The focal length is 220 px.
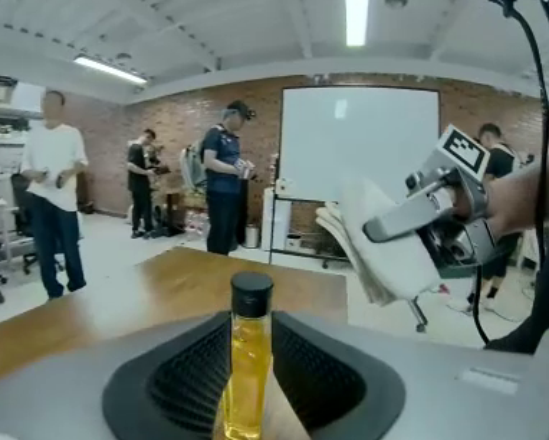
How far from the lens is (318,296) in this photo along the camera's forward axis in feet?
1.673

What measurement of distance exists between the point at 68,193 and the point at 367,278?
173.2cm

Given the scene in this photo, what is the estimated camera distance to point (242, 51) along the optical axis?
273.7 cm

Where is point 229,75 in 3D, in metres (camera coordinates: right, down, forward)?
(-0.683, -2.295, 2.978)

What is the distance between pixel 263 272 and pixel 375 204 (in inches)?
17.41

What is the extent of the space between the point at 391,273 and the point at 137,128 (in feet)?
15.354

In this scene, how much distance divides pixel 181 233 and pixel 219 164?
6.598ft

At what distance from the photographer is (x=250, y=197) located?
321.7cm

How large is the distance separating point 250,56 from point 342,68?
142.6 centimetres

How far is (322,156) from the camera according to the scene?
153.3 centimetres

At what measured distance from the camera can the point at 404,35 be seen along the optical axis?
206.1 cm

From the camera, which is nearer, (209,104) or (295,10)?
(295,10)

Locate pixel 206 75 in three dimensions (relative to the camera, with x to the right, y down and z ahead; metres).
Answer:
(-1.101, -2.413, 3.067)

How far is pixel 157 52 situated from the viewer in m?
2.505

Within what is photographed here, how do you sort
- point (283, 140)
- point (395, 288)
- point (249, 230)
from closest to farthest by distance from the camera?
point (395, 288) → point (283, 140) → point (249, 230)

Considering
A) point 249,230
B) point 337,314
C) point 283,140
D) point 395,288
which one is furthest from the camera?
point 249,230

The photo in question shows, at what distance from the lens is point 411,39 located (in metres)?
2.114

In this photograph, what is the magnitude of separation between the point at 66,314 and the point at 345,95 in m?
1.813

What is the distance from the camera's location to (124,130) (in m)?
3.596

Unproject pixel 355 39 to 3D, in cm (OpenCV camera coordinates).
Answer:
(88.8, -185.1, 179.3)

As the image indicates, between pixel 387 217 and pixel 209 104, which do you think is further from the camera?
pixel 209 104

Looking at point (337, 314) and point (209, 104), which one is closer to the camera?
point (337, 314)

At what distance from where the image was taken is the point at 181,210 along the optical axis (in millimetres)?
3259
